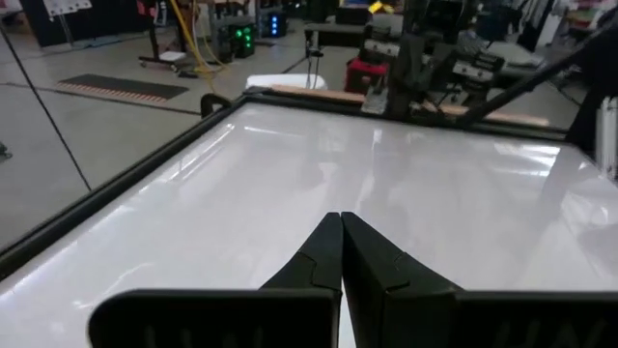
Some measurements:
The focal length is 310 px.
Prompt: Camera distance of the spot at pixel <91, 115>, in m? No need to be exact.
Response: 2.73 meters

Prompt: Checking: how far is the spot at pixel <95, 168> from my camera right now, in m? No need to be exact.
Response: 2.00 meters

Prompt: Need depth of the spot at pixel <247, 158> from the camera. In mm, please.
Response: 532 millimeters

